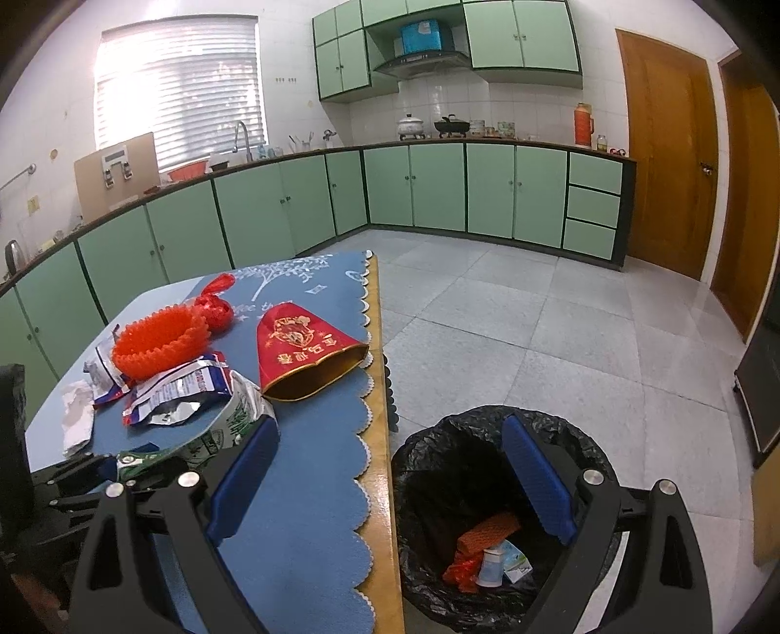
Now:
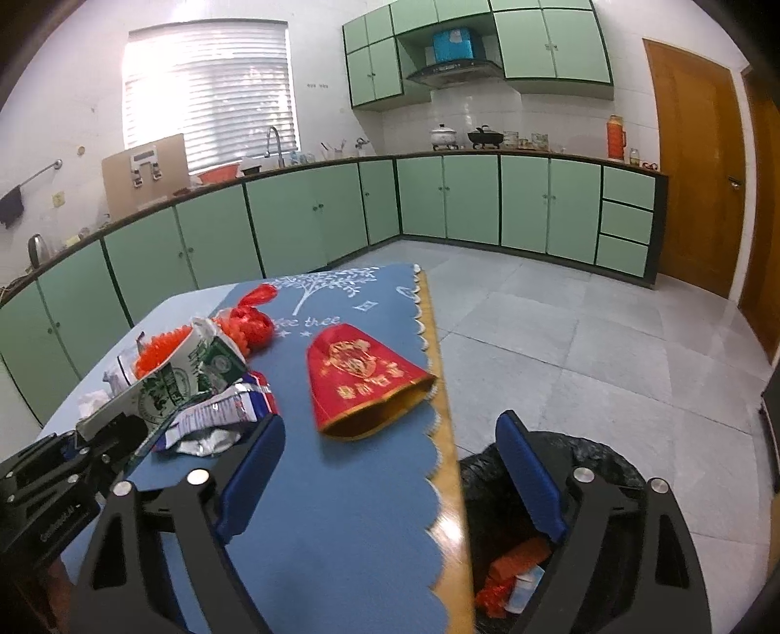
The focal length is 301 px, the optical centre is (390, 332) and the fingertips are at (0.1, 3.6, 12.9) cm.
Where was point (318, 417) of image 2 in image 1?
[262, 381]
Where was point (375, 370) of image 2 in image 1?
[312, 341]
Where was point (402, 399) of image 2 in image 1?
[337, 366]
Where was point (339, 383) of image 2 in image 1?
[279, 352]
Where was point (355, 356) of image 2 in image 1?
[296, 330]
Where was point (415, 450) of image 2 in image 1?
[347, 410]
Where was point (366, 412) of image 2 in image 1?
[303, 376]
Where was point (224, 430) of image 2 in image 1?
[189, 402]
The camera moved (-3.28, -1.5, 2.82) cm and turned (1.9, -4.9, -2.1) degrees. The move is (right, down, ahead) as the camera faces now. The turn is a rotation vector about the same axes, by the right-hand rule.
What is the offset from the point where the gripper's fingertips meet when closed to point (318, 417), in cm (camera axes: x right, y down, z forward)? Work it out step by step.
Match in image 1: (262, 381)
Lens distortion: small
Without the rotation = (262, 381) rotated by (-1.9, 4.9, 2.1) degrees = (289, 385)
Parallax in y = 385 − 417 = -32 px
Pixels from centre = 385 − 332 = 53 px
Depth = (focal length × move down − pixels from centre × move ahead) ÷ parallax = (301 × (-1.5) − 53 × 2.82) ÷ (-32) = (-451.5 − 149.46) ÷ (-32) = -600.96 ÷ (-32) = 18.8 cm
Right of the camera ≈ -4.7 cm
Down from the camera ≈ 5.6 cm
From the fingertips = (right, down, depth) − fingertips = (-4.7, 5.6, 18.8) − (0.1, 3.6, 12.9) = (-4.8, 2.0, 5.9) cm
Is that point where the fingertips would close? no
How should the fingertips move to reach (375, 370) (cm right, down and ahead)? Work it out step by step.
Match in image 1: (312, 341)
Lens distortion: small
Without the rotation = (312, 341) rotated by (-1.9, 4.9, 2.1) degrees = (338, 348)
Parallax in x = 338 − 375 = -37 px
Pixels from centre = 338 − 390 = -52 px
Depth = (focal length × move right − pixels from centre × move ahead) ÷ parallax = (301 × (-3.28) − (-52) × 2.82) ÷ (-37) = (-987.28 − (-146.64)) ÷ (-37) = -840.64 ÷ (-37) = 22.7 cm
Right of the camera = (x − centre x) × depth ÷ focal length = (375 − 390) × 22.7 ÷ 301 = -1.1 cm
Down from the camera = (y − centre y) × depth ÷ focal length = (370 − 332) × 22.7 ÷ 301 = 2.9 cm
From the fingertips = (right, down, depth) − fingertips = (-1.1, 2.9, 22.7) − (0.1, 3.6, 12.9) = (-1.2, -0.7, 9.8) cm
Is that point where the fingertips would close? no
